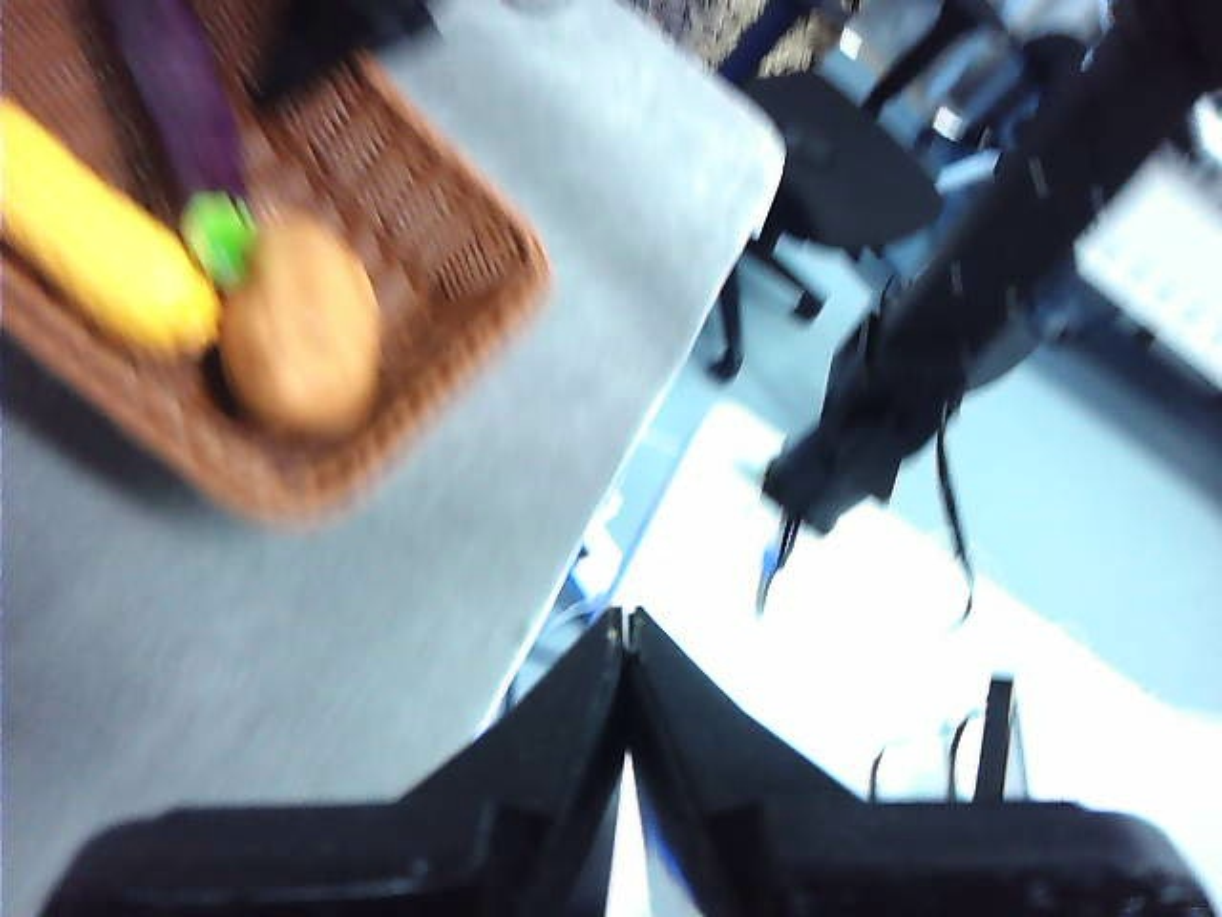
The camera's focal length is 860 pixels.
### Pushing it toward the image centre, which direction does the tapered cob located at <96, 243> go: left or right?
right

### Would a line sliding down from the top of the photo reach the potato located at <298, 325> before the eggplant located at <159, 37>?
no

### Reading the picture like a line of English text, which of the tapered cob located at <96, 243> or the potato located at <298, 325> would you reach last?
the potato

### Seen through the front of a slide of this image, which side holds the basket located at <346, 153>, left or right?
left

